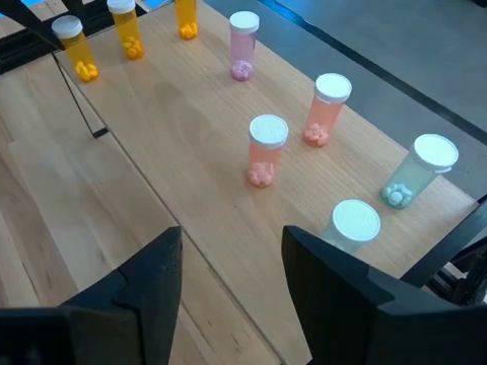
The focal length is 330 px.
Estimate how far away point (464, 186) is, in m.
1.350
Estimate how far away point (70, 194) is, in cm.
44.8
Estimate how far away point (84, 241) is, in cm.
41.0
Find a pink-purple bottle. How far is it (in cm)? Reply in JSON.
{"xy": [244, 19], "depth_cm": 29.1}
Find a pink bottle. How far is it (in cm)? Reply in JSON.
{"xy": [332, 84], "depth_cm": 24.3}
